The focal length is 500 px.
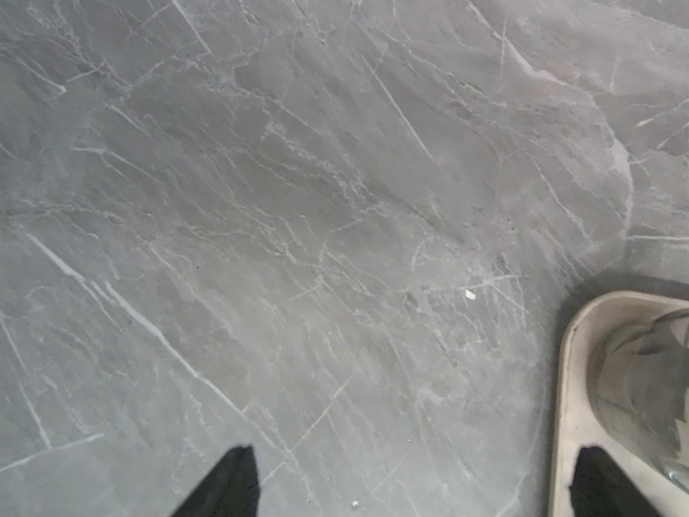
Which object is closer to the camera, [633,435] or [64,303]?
[633,435]

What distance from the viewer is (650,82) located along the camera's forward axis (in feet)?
0.86

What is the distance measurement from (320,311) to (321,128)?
86mm

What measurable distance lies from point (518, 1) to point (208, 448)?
0.883 ft

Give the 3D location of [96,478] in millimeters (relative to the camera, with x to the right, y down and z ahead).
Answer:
(-102, 86, 246)

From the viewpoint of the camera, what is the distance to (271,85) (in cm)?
26.0

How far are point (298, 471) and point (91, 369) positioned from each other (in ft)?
0.33

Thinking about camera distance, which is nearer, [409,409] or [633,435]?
[633,435]

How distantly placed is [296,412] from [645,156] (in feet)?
0.74

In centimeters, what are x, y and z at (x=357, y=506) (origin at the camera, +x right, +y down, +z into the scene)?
(0.9, 10.4, 24.4)

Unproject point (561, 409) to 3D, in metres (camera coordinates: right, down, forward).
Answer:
(0.107, 0.069, 0.241)

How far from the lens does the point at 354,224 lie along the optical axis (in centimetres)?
25.4

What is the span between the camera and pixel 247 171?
0.26m

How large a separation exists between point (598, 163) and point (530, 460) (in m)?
0.15

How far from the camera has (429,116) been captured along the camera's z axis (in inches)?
10.19

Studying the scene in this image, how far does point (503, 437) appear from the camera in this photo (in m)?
0.25

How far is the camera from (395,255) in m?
0.25

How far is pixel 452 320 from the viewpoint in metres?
0.25

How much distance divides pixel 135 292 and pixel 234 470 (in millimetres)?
175

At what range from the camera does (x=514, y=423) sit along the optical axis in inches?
9.72
